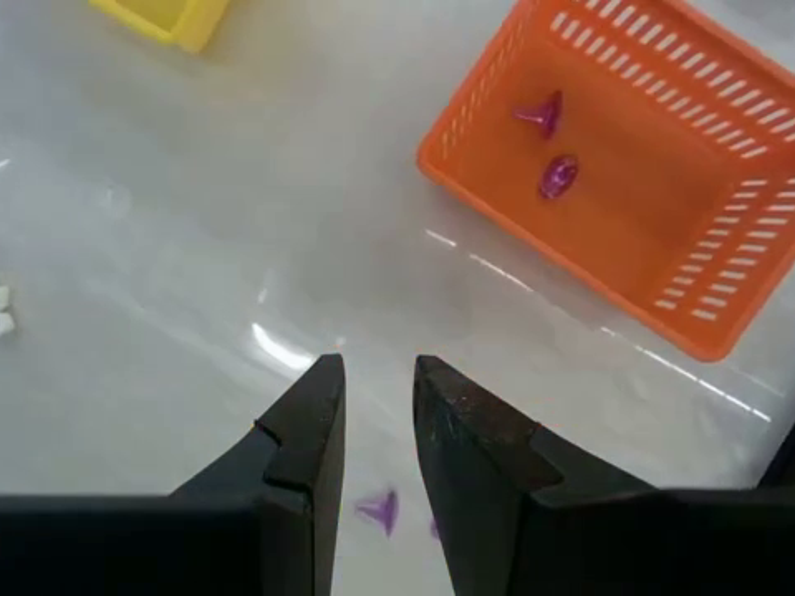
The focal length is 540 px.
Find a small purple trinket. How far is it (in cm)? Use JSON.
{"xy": [562, 173], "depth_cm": 26.9}
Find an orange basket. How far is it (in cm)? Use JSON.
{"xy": [719, 151], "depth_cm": 26.4}
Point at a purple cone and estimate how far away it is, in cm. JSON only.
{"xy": [378, 507], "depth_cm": 28.9}
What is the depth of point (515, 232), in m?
0.223
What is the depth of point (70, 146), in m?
0.285
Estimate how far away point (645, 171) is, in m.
0.270
